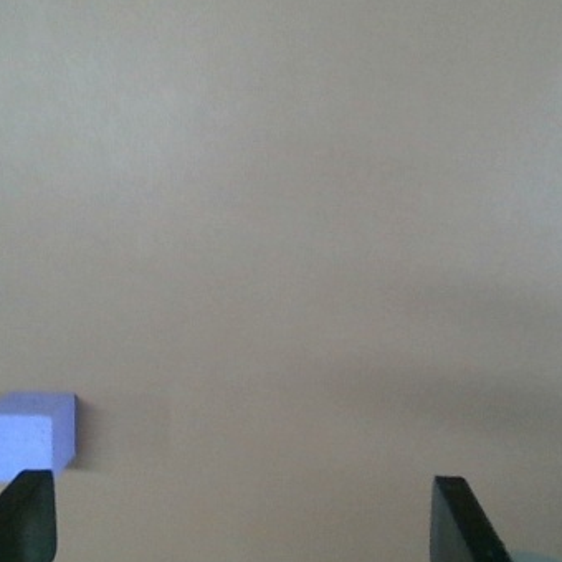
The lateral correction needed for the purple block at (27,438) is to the left.
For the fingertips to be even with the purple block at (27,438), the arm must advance 0.362 m.
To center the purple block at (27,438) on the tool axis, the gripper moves 0.206 m to the left and 0.114 m down.
